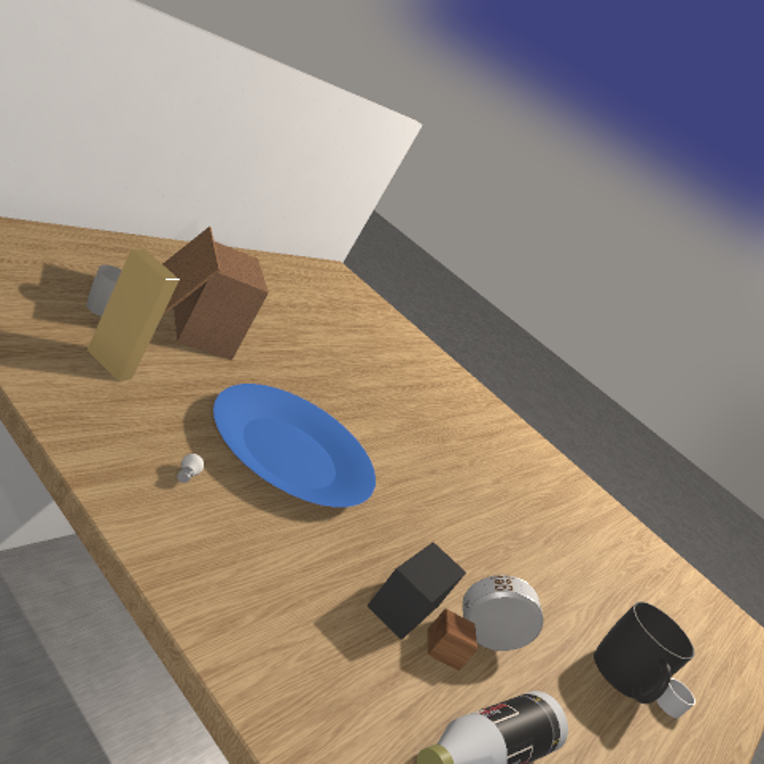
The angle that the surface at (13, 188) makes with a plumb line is 0°.
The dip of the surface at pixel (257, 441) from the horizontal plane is 0°.
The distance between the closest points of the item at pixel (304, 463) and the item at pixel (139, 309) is 10.3 centimetres.
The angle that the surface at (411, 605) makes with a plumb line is 0°.
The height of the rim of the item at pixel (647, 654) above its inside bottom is 8.2 centimetres.
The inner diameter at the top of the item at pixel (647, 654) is 8.0 centimetres.
